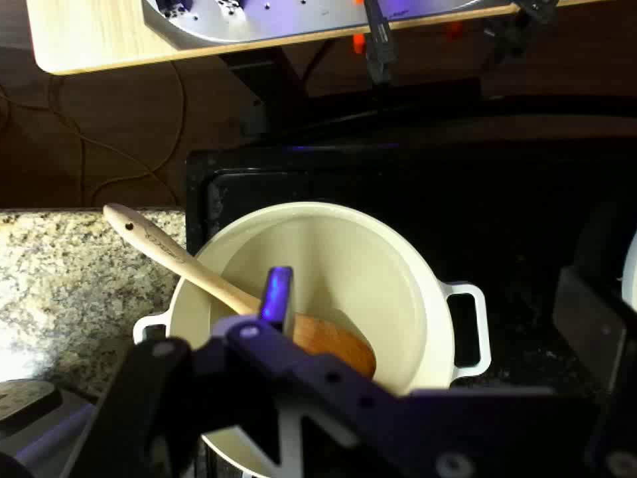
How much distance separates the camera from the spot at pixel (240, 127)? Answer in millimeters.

It's roughly 1438 mm from the lens.

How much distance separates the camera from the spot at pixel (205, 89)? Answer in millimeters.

It's roughly 1445 mm from the lens.

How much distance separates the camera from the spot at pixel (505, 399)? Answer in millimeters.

It's roughly 94 mm from the lens.

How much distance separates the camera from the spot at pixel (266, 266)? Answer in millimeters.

It's roughly 498 mm from the lens.

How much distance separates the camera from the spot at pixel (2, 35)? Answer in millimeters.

It's roughly 1498 mm from the lens.

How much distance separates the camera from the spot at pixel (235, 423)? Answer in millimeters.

It's roughly 119 mm from the lens.

